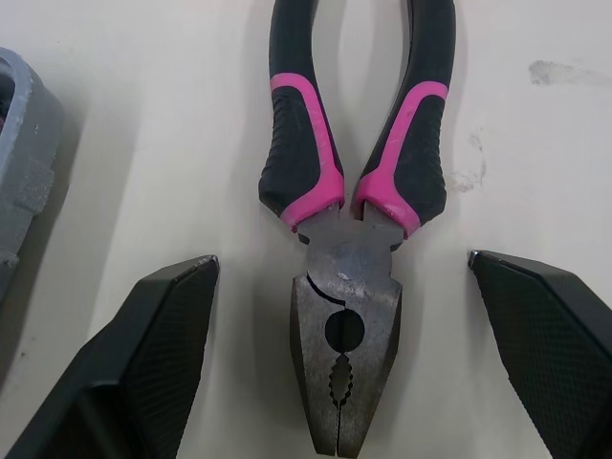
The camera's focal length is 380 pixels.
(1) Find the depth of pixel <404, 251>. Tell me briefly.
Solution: I'd estimate 10.3cm.
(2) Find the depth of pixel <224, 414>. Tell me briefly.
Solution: I'd estimate 9.4cm.
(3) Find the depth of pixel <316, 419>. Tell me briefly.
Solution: I'd estimate 8.2cm.
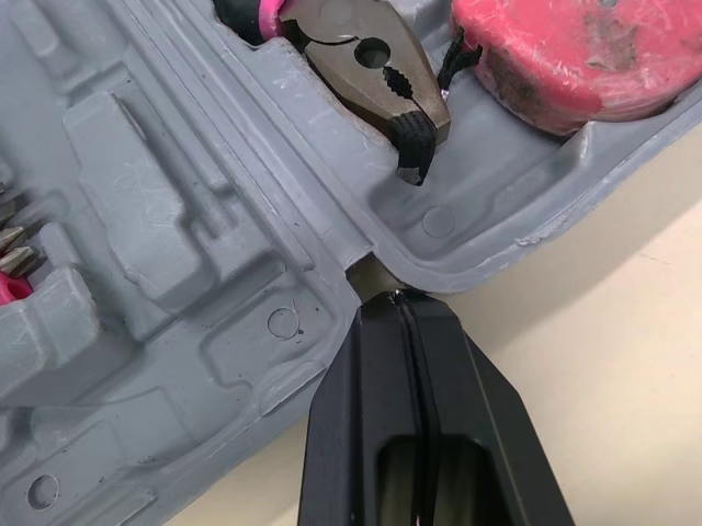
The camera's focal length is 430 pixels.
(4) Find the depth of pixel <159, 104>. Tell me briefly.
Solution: I'd estimate 11.7cm.
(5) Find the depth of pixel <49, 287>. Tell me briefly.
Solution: I'd estimate 10.2cm.
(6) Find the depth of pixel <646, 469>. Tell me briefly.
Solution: I'd estimate 9.7cm.
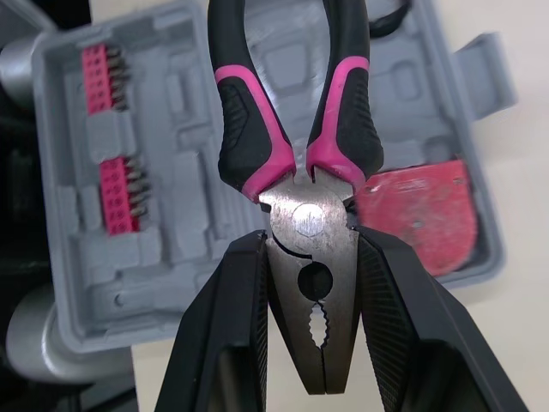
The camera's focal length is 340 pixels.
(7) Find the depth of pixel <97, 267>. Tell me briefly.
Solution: I'd estimate 20.3cm.
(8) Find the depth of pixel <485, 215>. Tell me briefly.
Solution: I'd estimate 17.2cm.
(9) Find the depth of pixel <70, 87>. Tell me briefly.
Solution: I'd estimate 22.0cm.
